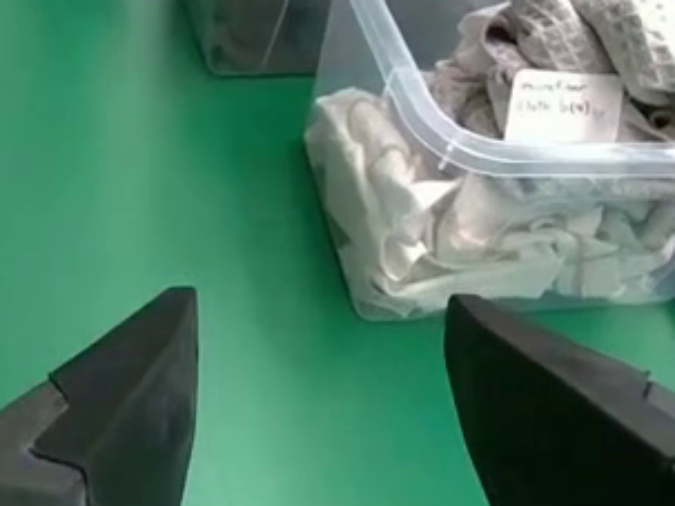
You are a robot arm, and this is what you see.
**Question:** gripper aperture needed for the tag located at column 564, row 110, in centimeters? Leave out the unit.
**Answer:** 2.3

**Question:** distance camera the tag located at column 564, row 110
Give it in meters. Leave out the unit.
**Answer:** 0.240

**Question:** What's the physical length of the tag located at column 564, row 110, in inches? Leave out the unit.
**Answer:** 1.5

